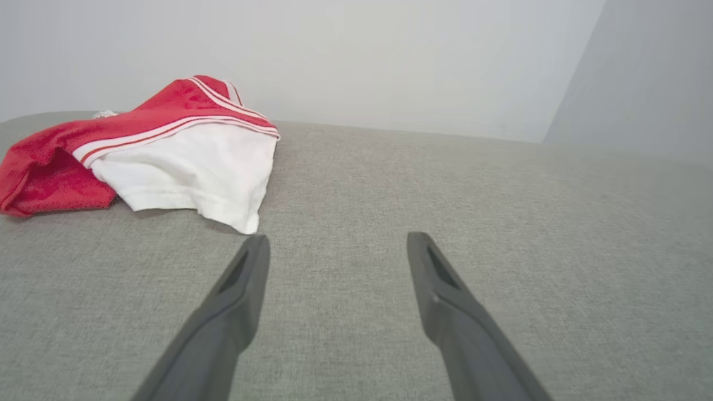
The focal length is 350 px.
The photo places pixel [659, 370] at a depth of 21.3 centimetres.
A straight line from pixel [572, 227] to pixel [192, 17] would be 58.6 centimetres long.
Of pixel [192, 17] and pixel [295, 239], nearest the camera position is pixel [295, 239].
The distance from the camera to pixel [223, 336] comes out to 7.0 centimetres.
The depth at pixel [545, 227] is 29.7 centimetres.
